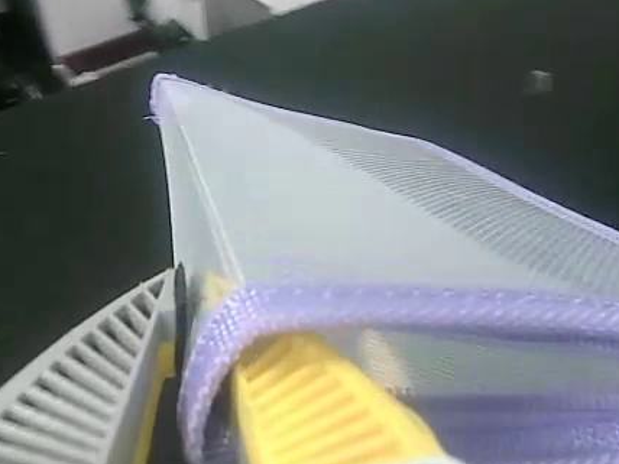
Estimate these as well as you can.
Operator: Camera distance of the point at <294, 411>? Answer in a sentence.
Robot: Looking through the camera, the point at <294, 411> is about 9.8 cm away.
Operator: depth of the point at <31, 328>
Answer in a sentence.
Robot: The distance from the camera to the point at <31, 328> comes out to 29.3 cm.
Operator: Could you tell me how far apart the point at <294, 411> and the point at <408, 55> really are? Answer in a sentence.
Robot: Taking depth into account, the point at <294, 411> and the point at <408, 55> are 39.4 cm apart.
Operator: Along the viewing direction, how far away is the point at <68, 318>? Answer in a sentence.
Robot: Measured from the camera, the point at <68, 318> is 29.6 cm away.
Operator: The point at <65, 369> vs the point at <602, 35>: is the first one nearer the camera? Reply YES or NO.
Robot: YES
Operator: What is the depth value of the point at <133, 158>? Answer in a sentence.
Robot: Relative to the camera, the point at <133, 158> sits at a depth of 38.1 cm.
